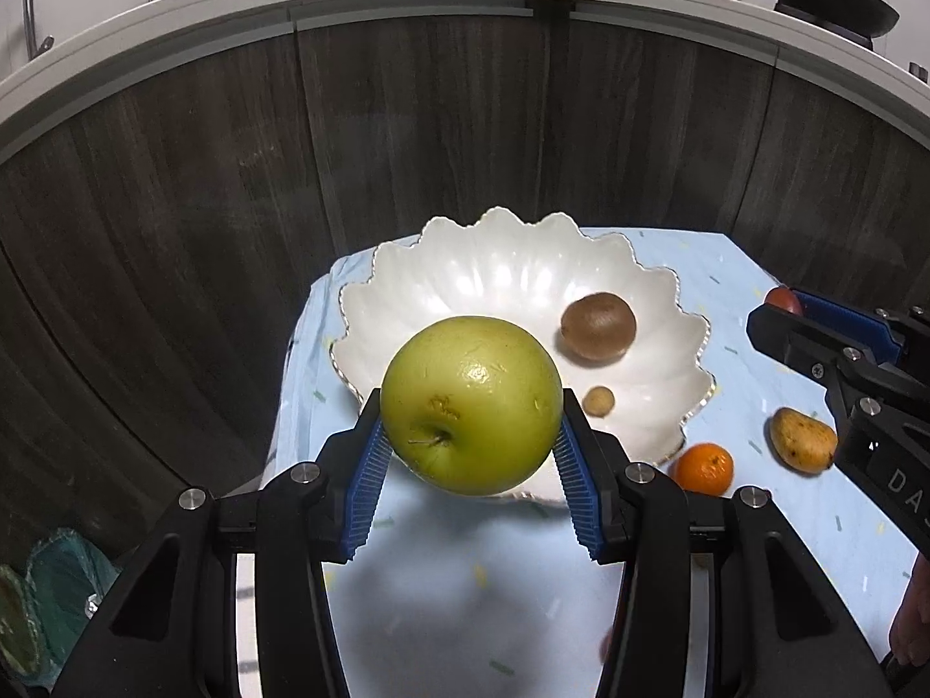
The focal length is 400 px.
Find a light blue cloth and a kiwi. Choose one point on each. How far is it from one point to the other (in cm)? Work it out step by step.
Light blue cloth: pixel (463, 597), depth ≈ 18.8 cm
Kiwi: pixel (600, 325), depth ≈ 30.2 cm
Difference across the image ≈ 18.9 cm
Depth difference = 30.2 − 18.8 = 11.4 cm
Total distance = √(difference across the image² + depth difference²) = √(18.9² + 11.4²) = 22.1 cm
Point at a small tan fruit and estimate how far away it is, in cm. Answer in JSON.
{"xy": [791, 442], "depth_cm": 22.5}
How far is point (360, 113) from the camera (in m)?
0.442
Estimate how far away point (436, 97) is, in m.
0.505
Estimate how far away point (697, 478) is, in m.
0.215
